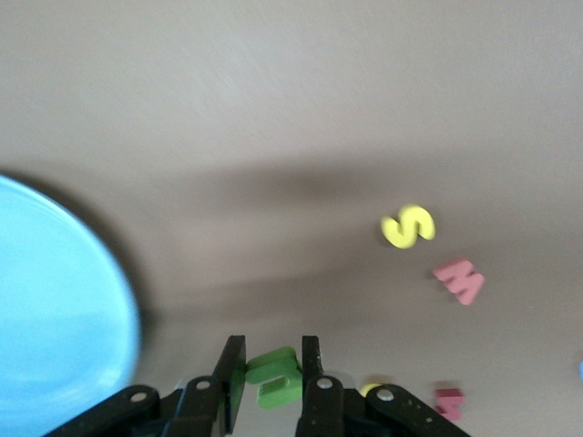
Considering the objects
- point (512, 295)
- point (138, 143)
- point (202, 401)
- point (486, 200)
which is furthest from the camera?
point (512, 295)

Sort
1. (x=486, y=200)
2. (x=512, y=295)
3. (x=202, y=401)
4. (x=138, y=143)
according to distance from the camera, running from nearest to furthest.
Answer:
(x=202, y=401) < (x=138, y=143) < (x=486, y=200) < (x=512, y=295)

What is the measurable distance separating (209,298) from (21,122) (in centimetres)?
15.9

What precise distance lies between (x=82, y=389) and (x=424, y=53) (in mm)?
319

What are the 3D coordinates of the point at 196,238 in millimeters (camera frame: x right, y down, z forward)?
(-66, 11, 236)

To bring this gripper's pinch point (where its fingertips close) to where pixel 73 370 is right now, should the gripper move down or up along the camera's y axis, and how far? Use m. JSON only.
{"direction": "down", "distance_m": 0.042}

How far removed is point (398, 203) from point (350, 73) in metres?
0.089

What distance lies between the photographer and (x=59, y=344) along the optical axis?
0.242m

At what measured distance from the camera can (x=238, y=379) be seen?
14.4 centimetres

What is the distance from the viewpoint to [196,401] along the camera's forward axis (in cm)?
10.6

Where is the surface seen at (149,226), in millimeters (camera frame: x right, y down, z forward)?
(-95, 2, 232)

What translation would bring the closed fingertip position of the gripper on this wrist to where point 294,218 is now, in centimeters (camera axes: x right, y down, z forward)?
(1.1, -6.5, 7.2)

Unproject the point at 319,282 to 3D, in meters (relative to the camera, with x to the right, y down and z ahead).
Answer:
(0.018, 0.043, 0.250)

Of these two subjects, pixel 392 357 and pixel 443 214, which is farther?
pixel 392 357

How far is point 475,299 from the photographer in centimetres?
26.1

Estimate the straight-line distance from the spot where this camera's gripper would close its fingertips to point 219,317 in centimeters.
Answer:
9.8

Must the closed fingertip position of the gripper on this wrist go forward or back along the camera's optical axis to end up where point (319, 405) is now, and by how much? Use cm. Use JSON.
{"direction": "back", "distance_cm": 6.2}

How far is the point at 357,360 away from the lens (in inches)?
10.58

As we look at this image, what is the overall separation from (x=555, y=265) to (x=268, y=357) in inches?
8.99

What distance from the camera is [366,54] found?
21.2 centimetres

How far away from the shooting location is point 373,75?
0.707ft

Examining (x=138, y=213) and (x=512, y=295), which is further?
(x=512, y=295)

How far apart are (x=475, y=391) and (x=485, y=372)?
0.060ft

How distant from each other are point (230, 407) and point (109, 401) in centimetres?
4.1

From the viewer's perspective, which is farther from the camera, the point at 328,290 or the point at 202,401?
the point at 328,290

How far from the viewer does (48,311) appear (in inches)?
9.31

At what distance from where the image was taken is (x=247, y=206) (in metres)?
0.233
